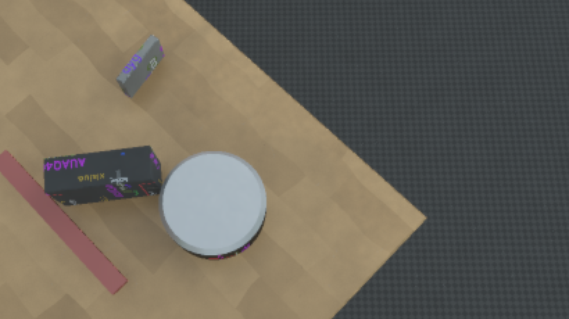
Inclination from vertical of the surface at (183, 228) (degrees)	90
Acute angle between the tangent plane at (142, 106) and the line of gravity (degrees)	90
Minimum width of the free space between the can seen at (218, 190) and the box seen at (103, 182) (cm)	0.5
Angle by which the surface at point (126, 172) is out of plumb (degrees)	90
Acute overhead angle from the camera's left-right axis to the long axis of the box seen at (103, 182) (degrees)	8
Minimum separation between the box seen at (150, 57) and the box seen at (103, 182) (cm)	6.5
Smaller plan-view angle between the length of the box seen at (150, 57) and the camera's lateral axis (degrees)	58
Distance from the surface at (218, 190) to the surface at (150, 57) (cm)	14.3
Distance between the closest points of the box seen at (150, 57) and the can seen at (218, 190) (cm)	8.8
